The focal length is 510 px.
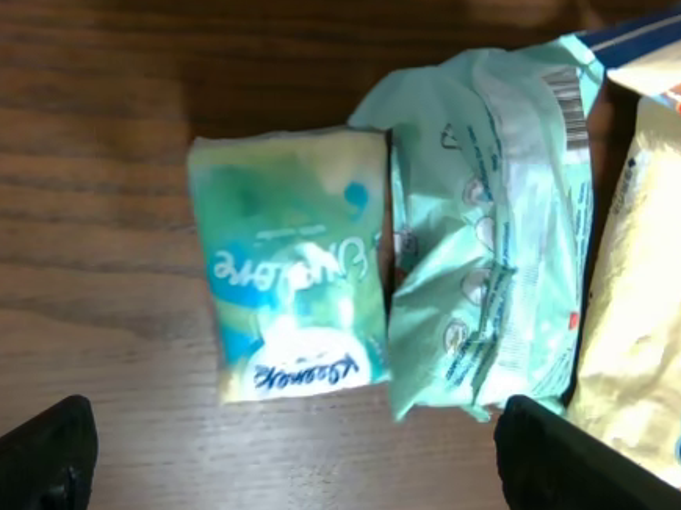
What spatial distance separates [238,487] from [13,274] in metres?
0.106

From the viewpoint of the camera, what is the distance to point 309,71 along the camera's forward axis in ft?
0.489

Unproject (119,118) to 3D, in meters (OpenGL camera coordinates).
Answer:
(-0.064, 0.040, -0.140)

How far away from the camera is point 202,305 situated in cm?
16.0

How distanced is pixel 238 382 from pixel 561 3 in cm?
14.9

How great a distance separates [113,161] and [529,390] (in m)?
0.140

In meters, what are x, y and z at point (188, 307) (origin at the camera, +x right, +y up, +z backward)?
(-0.049, -0.017, -0.159)

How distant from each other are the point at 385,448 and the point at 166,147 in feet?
0.428

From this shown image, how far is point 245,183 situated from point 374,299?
0.047 m

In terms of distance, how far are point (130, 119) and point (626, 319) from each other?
0.531 feet

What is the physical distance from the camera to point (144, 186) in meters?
0.147

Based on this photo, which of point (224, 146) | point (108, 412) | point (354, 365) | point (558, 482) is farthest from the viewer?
point (108, 412)

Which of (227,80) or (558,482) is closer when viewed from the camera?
(558,482)

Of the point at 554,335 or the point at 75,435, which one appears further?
the point at 554,335

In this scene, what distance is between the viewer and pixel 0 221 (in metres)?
0.140

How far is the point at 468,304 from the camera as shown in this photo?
146 mm

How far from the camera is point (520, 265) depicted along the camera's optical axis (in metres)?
0.143

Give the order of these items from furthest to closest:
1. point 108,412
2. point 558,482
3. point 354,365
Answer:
point 108,412 > point 354,365 > point 558,482

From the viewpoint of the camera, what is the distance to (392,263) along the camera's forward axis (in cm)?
16.6

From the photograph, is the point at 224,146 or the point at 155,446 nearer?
the point at 224,146

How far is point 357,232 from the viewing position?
131 millimetres

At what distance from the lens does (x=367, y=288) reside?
0.447ft

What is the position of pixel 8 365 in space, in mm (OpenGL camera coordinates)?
(-105, -35, -152)
